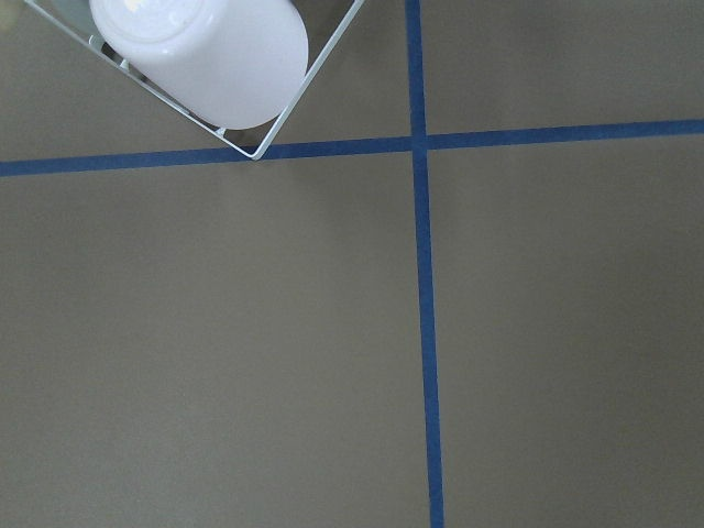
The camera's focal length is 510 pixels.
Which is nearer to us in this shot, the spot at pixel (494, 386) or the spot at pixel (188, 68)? That would be the spot at pixel (188, 68).
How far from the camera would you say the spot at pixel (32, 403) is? Approximately 0.369 m.
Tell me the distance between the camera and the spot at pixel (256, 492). It's about 0.367 m away.
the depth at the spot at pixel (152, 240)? I'd say 0.358 m.
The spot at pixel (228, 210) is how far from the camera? I'd estimate 0.354 m.
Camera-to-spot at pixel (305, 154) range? Estimated at 0.350 m.
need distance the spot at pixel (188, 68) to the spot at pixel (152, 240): Around 0.185 m.
